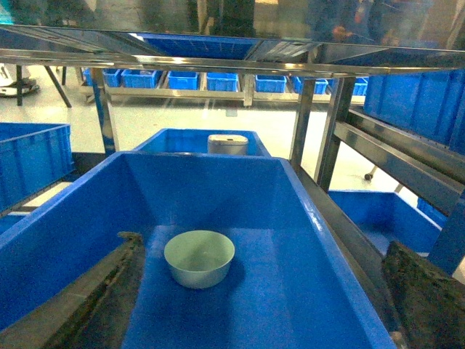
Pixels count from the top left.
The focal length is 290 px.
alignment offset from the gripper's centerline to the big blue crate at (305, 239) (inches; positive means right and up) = [3.0, -7.4]
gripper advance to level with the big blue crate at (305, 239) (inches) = 8.6
